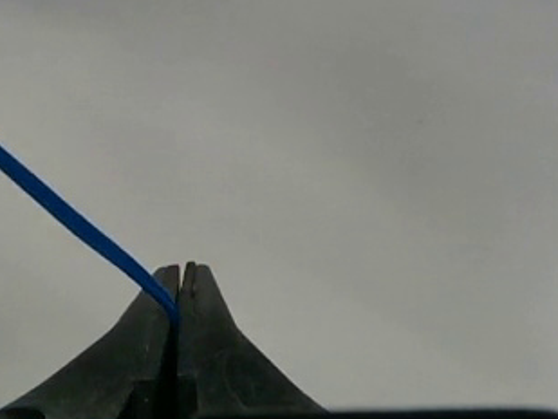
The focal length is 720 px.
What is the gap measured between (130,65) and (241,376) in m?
0.383

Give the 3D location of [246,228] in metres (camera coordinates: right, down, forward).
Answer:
(-0.018, 0.010, 0.378)

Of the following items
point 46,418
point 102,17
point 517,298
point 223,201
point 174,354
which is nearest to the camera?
point 46,418

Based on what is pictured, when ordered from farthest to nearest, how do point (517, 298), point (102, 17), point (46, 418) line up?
point (102, 17)
point (517, 298)
point (46, 418)

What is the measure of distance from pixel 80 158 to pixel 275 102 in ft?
0.420

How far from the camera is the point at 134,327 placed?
0.349ft

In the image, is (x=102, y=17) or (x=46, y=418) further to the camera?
(x=102, y=17)

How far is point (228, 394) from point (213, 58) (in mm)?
360

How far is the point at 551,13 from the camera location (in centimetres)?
36.1

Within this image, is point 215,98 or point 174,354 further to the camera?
point 215,98

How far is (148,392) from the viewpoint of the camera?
0.270ft

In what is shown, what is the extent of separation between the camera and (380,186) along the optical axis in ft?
1.184

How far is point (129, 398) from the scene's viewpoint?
3.13 inches

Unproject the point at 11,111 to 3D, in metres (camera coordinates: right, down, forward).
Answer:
(-0.181, -0.066, 0.466)

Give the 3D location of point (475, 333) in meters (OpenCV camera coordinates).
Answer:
(0.085, 0.054, 0.323)

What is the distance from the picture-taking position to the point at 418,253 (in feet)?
1.127

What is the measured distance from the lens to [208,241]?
15.08 inches

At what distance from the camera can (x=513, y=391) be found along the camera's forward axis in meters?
0.311

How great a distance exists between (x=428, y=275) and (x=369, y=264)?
0.028 meters

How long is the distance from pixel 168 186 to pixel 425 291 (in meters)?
0.154

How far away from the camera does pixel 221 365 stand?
0.299 feet

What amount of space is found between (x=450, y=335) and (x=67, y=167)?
0.809 ft
